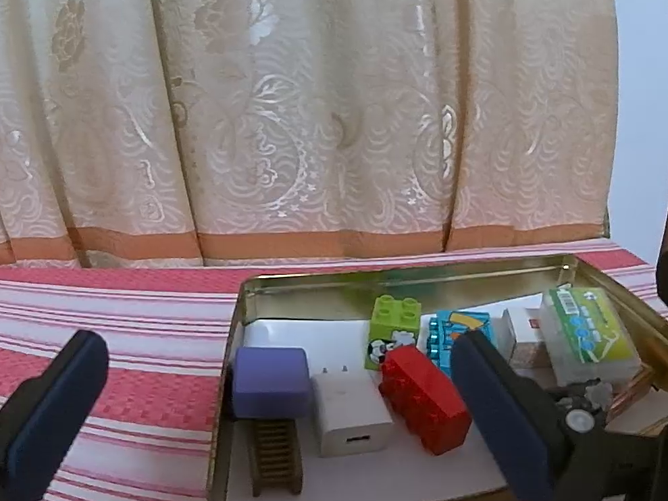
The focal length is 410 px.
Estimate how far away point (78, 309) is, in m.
0.35
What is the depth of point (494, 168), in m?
0.40
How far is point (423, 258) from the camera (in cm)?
43.1
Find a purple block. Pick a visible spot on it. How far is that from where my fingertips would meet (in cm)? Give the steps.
Where the fingertips would meet: pixel (277, 323), depth ~ 13.1 cm
Purple block: pixel (273, 386), depth ~ 19.0 cm
Forward = object depth - fingertip depth = 19.0 - 13.1 = 5.9 cm
Right of the fingertips ~ -0.2 cm
Down from the fingertips ~ 4.9 cm
Total distance = sqrt(forward**2 + right**2 + down**2) = sqrt(5.9**2 + (-0.2)**2 + 4.9**2) = 7.7 cm
